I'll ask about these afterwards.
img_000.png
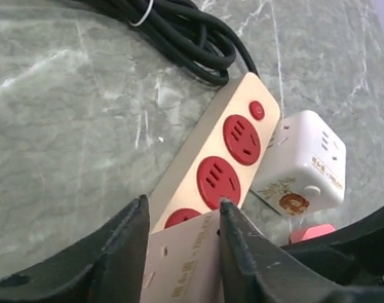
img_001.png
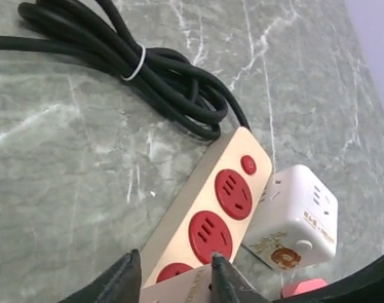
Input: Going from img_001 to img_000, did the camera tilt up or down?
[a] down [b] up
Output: a
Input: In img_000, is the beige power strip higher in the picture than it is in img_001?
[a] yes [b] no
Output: a
